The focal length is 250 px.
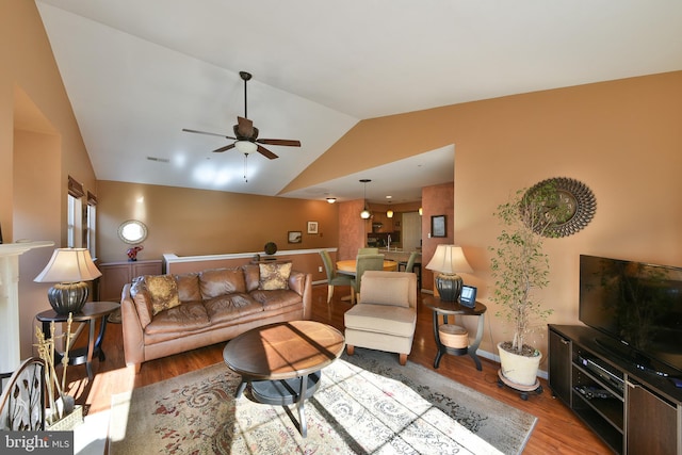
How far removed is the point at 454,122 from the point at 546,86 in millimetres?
924

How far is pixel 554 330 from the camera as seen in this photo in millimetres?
2270

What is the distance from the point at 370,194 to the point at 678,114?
5.09m

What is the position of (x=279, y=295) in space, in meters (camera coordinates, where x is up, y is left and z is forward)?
(-1.01, 0.90, 3.75)

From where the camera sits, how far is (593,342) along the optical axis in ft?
6.49

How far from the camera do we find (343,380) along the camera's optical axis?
2.47 m

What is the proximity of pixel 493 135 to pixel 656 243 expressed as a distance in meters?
1.65

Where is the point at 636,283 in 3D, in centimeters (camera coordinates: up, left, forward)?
(-39, -204, 175)

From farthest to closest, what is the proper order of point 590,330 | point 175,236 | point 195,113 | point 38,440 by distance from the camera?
point 175,236 → point 195,113 → point 590,330 → point 38,440

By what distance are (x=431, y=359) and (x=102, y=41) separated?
485 centimetres

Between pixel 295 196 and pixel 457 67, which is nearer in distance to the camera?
pixel 457 67

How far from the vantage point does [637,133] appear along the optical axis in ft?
6.97

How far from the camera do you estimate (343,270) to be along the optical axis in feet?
16.1

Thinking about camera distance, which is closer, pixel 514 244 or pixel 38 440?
pixel 38 440

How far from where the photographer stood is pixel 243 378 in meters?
2.01

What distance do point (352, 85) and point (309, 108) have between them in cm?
117

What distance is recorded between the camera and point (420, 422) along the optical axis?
1.94 meters

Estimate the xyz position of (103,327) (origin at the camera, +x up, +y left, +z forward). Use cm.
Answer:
(-108, 255, 273)

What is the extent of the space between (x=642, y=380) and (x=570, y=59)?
229 centimetres

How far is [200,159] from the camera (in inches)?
193

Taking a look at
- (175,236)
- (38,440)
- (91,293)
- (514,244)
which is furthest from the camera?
(175,236)

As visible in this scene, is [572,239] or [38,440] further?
[572,239]

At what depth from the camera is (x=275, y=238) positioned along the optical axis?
7434 mm
